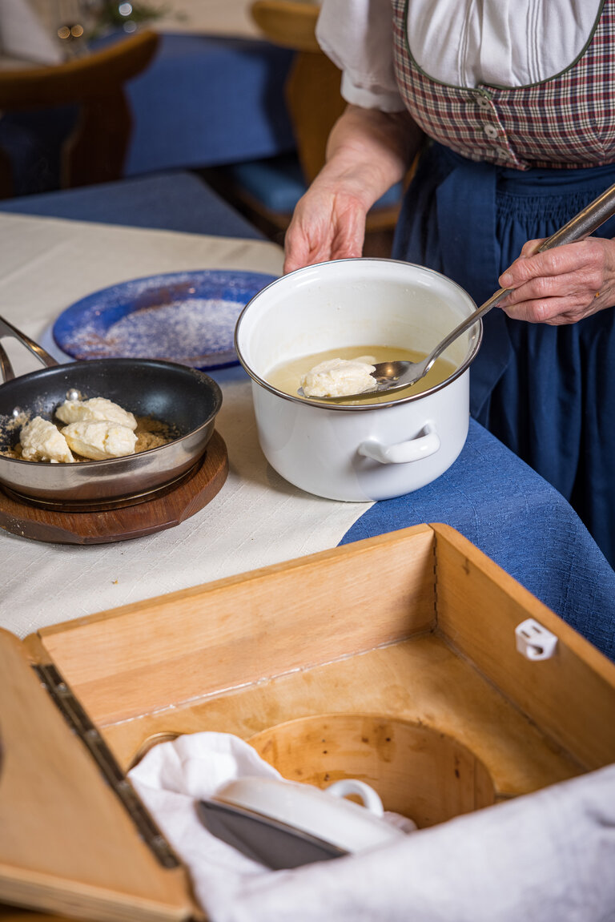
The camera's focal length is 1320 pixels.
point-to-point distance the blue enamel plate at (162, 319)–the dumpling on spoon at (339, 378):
37.9 cm
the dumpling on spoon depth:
109.2 cm
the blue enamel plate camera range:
141.2 cm
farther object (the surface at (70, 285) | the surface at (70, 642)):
the surface at (70, 285)
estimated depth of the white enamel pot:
100.9 cm
